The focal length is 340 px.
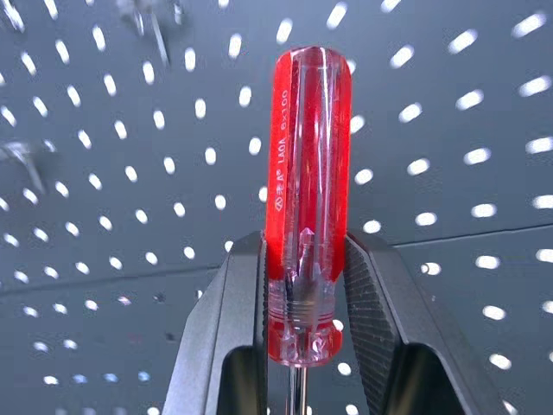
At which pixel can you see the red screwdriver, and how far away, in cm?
(307, 199), 8.8 cm

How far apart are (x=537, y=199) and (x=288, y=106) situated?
10.9cm

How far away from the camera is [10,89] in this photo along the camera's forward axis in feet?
0.571

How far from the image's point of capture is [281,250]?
9.0 cm

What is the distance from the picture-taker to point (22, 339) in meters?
0.201

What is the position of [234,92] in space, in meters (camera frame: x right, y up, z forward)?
(-0.019, 0.052, 0.151)

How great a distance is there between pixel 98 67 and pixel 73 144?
0.041 m

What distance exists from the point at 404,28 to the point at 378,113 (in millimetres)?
34

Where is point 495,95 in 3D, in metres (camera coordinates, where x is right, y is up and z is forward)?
(0.084, 0.044, 0.129)

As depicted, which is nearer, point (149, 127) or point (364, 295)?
point (364, 295)

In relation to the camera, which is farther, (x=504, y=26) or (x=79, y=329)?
(x=79, y=329)

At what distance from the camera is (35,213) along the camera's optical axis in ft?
0.605

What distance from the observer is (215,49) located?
150 millimetres

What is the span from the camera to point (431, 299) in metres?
0.066

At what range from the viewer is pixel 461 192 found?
13.8 centimetres

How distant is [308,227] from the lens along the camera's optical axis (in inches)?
3.46

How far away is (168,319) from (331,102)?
14.0 cm
